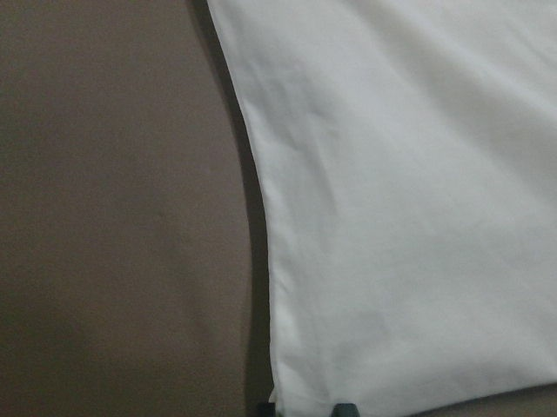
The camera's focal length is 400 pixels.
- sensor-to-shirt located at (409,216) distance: 19.0 cm.
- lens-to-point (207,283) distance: 16.6 cm.
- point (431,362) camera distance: 17.3 cm.
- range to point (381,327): 17.3 cm.
